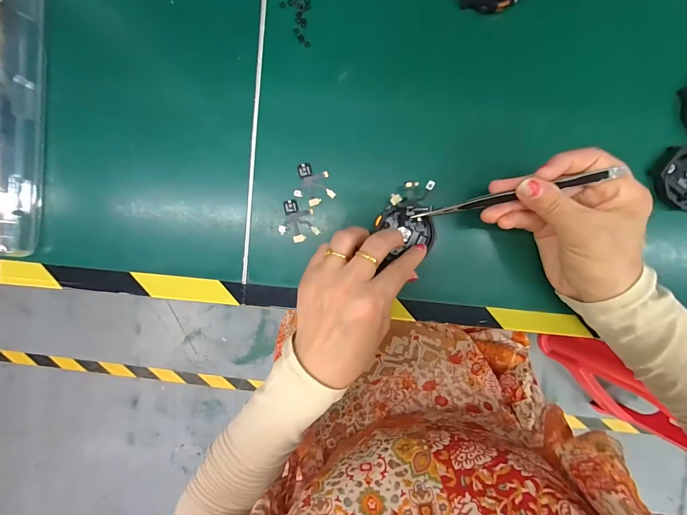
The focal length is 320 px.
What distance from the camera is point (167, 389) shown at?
1.104 meters

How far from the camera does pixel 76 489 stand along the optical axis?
3.816 ft

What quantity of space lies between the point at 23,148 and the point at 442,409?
1.461 feet

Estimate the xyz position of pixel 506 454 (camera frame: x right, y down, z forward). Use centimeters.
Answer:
(10.7, 12.9, 21.1)

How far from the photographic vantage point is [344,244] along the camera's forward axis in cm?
22.9

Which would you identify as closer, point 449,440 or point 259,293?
point 449,440

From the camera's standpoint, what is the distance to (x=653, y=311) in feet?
0.700

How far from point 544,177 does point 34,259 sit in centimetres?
40.8

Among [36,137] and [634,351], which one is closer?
[634,351]

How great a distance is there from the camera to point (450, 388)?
34.9 centimetres

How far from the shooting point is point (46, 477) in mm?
1157

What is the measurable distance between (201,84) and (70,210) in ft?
0.990

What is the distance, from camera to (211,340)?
1.075 metres

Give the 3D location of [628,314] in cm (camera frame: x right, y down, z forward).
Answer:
(19.3, 3.8, 21.7)

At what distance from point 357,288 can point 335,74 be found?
17.9 cm

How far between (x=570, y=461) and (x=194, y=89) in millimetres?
622

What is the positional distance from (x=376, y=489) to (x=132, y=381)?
116.9 cm

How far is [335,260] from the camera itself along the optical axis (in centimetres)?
23.0

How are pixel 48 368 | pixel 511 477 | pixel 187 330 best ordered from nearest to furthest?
pixel 511 477
pixel 187 330
pixel 48 368

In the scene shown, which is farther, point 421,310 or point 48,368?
point 48,368

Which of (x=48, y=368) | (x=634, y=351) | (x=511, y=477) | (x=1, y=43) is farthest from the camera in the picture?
(x=48, y=368)

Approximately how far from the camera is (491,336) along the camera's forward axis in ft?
1.390

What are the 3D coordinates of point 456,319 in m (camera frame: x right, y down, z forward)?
(0.097, 0.053, 0.275)
